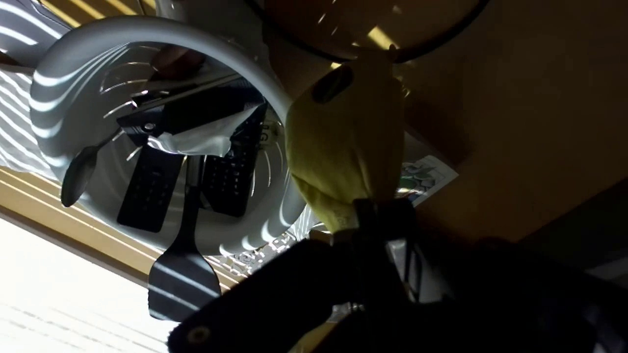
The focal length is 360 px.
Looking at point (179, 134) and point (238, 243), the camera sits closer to point (179, 134).
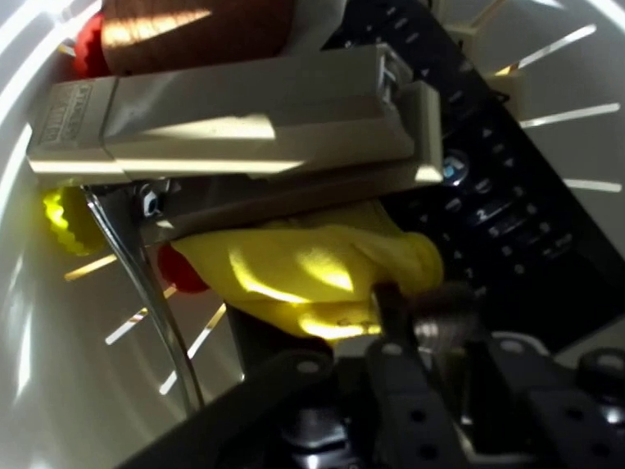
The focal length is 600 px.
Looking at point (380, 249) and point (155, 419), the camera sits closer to point (380, 249).
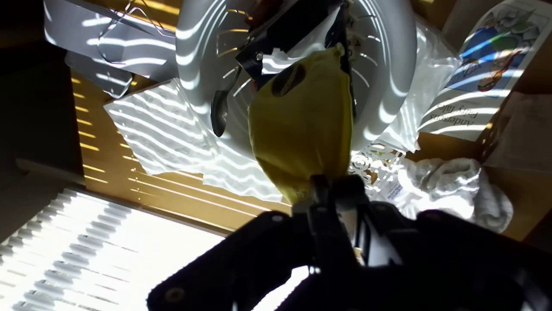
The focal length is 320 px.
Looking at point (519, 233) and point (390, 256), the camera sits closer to point (390, 256).
